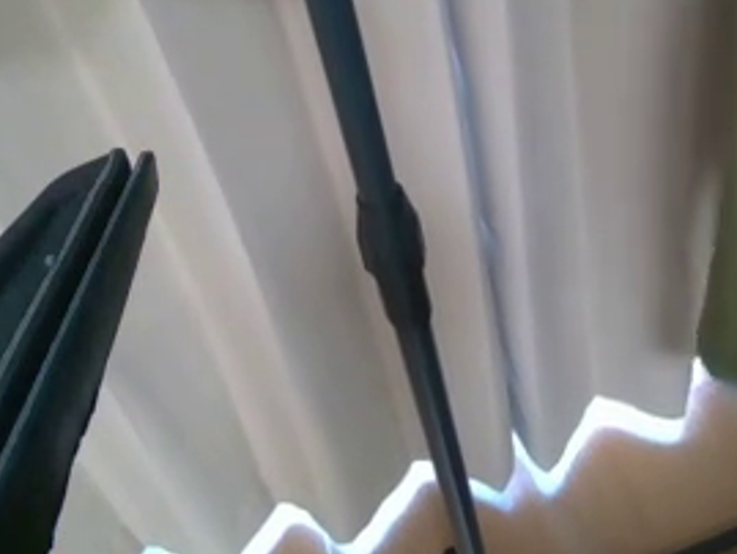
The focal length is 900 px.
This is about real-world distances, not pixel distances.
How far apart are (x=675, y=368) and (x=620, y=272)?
0.741 feet

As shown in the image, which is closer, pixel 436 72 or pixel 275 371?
pixel 436 72

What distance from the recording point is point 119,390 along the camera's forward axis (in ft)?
2.768

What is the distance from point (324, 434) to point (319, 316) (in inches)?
7.81

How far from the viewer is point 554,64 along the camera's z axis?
2.177 ft

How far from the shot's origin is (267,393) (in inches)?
34.72

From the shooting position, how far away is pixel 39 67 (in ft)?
1.885

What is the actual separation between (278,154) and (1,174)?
0.196 m

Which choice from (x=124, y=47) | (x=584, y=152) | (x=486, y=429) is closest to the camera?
(x=124, y=47)

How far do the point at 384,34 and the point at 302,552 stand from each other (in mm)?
808

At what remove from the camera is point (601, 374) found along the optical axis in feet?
3.336

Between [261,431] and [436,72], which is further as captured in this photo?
[261,431]

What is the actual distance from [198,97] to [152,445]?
16.64 inches

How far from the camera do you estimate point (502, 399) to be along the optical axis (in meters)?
0.993

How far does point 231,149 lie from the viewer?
664 millimetres

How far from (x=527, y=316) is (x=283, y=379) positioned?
24.8 centimetres

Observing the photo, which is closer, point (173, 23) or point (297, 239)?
point (173, 23)

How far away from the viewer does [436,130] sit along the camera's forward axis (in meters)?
0.683

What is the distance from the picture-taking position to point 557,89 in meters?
0.683

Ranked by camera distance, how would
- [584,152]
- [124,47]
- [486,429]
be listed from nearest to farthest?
[124,47]
[584,152]
[486,429]

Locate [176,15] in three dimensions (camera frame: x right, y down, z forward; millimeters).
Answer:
(-123, -170, 573)

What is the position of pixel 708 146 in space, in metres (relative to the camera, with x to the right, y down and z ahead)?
(0.304, -0.117, 0.776)

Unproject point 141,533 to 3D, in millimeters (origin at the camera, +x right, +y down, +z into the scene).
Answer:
(-255, 288, 1040)
